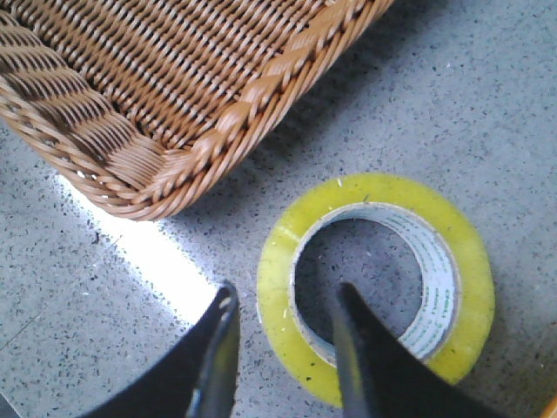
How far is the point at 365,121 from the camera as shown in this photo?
26.3 cm

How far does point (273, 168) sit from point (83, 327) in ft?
0.468

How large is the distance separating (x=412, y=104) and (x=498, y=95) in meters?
0.053

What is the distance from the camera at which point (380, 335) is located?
86 millimetres

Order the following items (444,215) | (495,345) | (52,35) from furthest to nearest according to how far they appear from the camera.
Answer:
(52,35)
(495,345)
(444,215)

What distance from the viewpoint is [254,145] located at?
0.644 ft

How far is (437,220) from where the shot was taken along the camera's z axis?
0.671 feet

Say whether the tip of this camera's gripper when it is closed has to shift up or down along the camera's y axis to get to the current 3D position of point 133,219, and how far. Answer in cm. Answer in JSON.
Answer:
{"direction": "up", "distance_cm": 2.3}

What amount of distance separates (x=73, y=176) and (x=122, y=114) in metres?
0.074

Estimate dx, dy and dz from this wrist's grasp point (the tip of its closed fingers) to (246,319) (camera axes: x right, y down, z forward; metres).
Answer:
(-0.021, 0.036, 0.127)

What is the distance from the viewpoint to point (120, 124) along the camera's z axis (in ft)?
0.788

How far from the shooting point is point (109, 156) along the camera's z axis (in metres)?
0.211

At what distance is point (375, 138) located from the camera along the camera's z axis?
26.2 cm

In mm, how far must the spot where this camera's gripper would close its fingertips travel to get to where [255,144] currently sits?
99

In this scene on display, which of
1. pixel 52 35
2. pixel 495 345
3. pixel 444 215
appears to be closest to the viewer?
pixel 444 215

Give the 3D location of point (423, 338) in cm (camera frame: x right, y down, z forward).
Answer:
(7.0, 6.9, 21.4)

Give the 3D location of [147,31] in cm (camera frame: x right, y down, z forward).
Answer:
(-8.2, -10.3, 26.2)

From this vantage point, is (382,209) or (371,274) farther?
(371,274)

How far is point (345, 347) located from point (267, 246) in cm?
11.5

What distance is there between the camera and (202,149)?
0.202 metres

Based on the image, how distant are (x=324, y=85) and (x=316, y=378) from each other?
0.170 m

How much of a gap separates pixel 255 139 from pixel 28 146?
0.160m

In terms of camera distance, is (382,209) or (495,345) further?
(495,345)

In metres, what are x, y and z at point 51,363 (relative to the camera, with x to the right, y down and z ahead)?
(-0.129, 0.092, 0.242)

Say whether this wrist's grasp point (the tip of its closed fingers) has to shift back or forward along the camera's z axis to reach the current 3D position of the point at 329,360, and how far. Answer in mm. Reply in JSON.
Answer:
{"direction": "forward", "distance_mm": 75}

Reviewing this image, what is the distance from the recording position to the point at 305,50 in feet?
0.653

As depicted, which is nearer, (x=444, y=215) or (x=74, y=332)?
(x=444, y=215)
